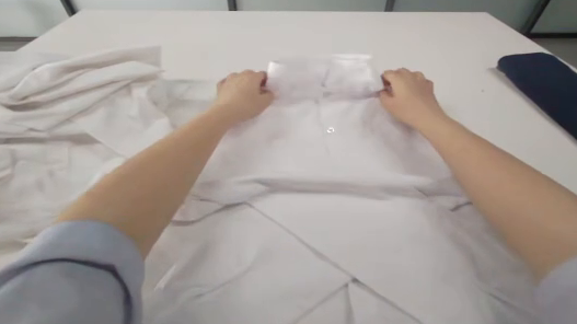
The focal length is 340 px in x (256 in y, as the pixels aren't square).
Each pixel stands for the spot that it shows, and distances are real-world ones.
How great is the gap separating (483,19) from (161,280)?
0.969 meters

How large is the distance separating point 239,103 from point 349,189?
19.4 cm

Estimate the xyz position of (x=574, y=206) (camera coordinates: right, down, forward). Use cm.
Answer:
(24.5, 4.9, 31.3)

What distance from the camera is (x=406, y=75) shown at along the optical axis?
1.561ft

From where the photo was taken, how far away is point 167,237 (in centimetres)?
41.4

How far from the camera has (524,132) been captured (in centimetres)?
54.2

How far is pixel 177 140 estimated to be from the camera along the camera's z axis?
0.361 meters

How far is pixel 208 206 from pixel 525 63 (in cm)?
68.4

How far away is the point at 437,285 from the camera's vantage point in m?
0.374

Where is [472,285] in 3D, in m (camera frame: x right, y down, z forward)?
(0.173, 0.145, 0.374)

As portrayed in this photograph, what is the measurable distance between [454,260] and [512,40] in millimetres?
689

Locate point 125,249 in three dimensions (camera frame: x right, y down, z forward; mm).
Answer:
(-122, 81, 300)

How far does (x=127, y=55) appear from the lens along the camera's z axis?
50.3 cm

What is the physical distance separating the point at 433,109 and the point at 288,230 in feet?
0.872

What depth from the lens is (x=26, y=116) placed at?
42.8 centimetres

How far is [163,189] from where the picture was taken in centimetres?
34.9

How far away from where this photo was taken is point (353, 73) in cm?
47.5

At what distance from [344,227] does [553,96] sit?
0.505m
